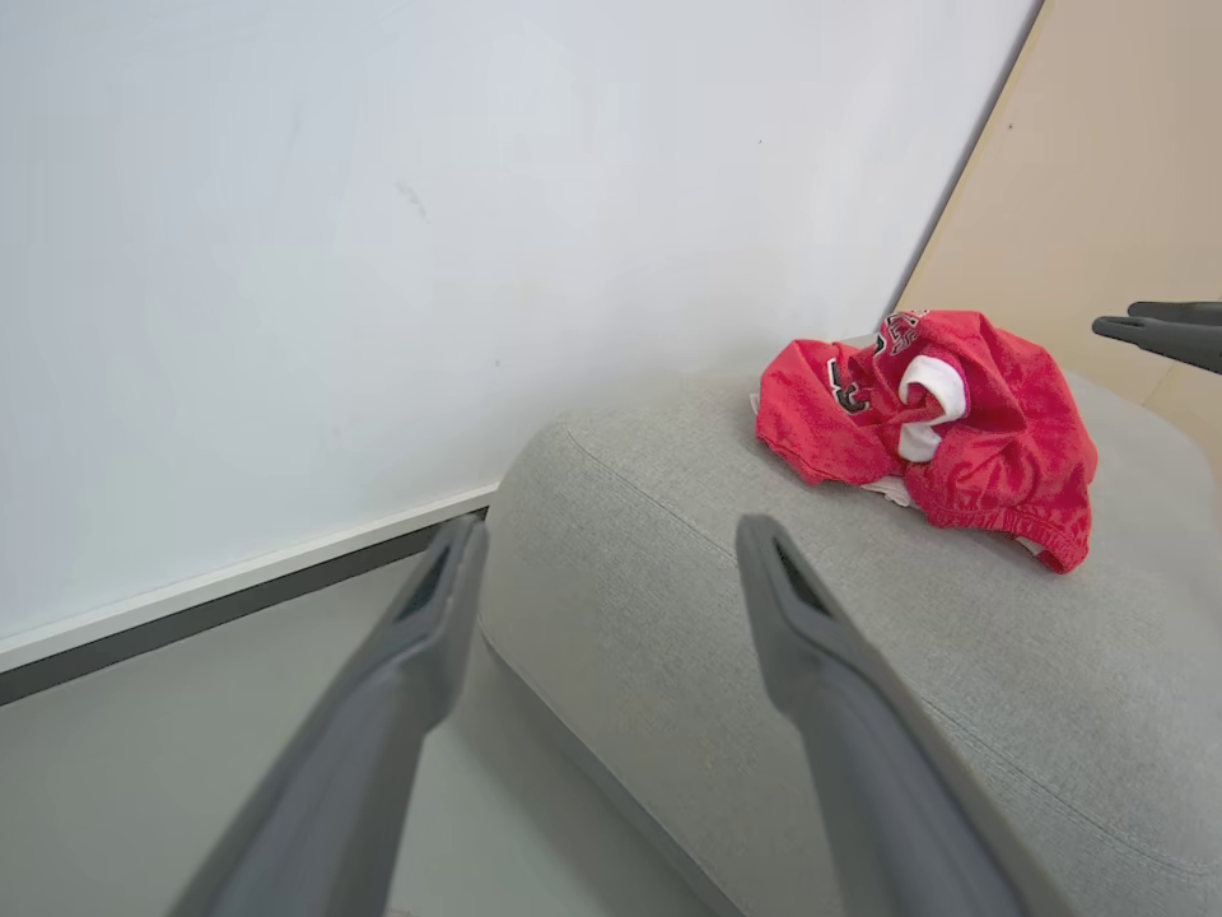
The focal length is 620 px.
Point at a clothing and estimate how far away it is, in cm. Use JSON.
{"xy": [926, 406], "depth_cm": 42.9}
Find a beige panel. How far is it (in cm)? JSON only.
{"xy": [1181, 127], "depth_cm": 111.2}
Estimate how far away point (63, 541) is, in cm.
49.5
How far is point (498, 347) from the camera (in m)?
0.73
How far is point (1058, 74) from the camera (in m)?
1.22
